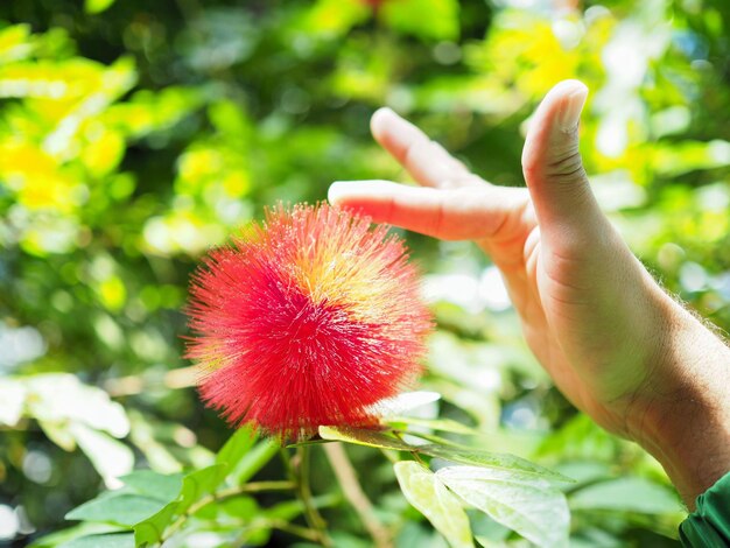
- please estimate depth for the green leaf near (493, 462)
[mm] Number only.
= 375
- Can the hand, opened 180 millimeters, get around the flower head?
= Yes
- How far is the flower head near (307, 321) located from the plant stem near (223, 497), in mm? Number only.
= 104
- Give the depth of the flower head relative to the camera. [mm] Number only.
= 411
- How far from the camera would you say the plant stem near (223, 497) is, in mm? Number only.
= 463
